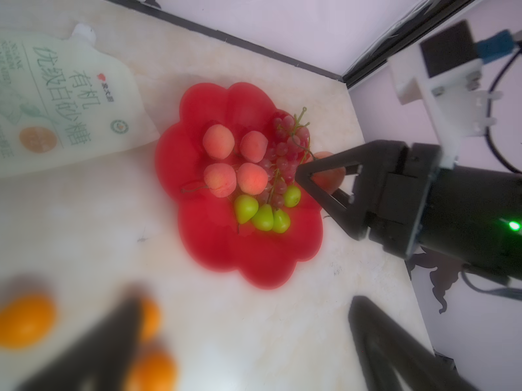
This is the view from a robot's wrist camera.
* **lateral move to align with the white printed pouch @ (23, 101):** 20.3 cm left
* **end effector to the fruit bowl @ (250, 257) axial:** 13.9 cm
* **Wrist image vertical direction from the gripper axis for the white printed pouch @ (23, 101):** up
